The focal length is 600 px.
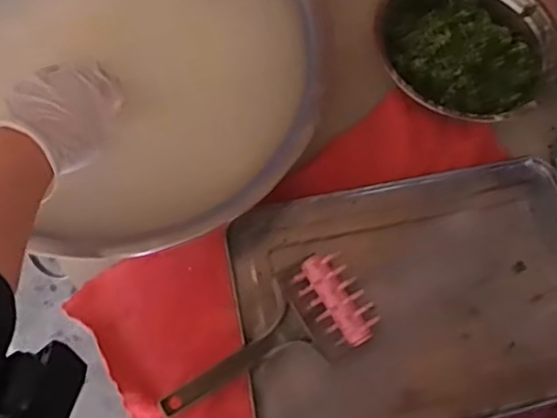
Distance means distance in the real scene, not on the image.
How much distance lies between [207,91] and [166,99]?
39 millimetres

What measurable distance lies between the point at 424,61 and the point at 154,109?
0.272m

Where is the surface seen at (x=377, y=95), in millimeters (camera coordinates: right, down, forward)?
(103, -117, 614)

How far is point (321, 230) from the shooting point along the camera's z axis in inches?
23.09

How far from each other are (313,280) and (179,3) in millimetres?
286

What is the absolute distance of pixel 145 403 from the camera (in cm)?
54.1

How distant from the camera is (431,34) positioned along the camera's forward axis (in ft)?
1.968

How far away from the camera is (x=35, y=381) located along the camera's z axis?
337mm

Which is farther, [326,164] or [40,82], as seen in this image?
[326,164]

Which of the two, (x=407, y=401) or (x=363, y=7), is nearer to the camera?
(x=407, y=401)

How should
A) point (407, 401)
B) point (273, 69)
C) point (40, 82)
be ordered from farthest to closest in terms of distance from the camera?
point (273, 69) → point (407, 401) → point (40, 82)

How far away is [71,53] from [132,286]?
8.78 inches

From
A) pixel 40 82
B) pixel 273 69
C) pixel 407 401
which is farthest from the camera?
pixel 273 69

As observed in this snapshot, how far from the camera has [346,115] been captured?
0.612 meters

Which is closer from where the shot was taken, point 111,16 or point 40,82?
point 40,82

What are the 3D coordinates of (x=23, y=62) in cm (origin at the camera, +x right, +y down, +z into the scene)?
(-22.8, -13.1, 55.2)

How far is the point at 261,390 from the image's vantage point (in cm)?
53.9

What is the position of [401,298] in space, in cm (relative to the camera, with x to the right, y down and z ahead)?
(11.6, 8.4, 55.9)

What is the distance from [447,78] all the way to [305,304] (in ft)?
0.900

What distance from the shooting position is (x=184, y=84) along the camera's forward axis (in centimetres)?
59.0

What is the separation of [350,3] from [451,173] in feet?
0.685

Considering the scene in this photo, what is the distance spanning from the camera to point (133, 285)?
58.4 cm

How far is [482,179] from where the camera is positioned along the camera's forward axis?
606 mm
